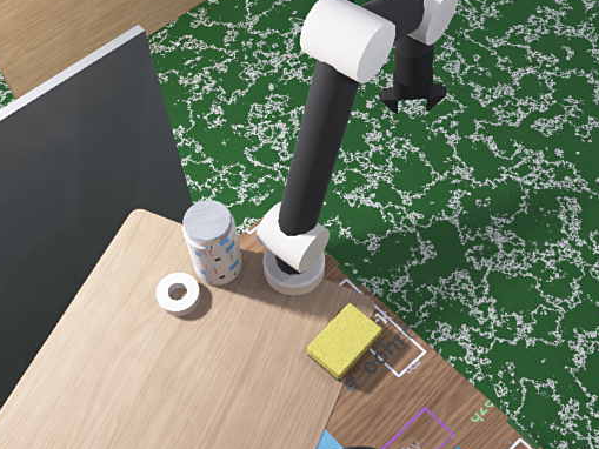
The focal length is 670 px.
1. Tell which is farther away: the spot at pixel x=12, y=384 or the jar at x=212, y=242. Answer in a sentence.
That would be the spot at pixel x=12, y=384.
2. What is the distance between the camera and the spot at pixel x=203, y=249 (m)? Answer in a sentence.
Its depth is about 0.963 m.
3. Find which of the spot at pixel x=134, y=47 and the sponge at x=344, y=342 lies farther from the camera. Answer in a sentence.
The spot at pixel x=134, y=47 is the more distant one.
